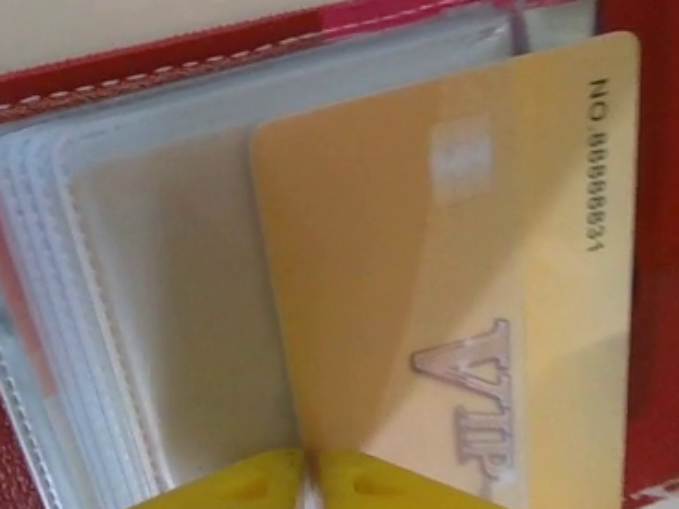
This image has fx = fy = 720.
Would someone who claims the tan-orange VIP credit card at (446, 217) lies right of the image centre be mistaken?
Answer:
no
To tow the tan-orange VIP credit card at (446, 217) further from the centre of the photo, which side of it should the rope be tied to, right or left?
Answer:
right
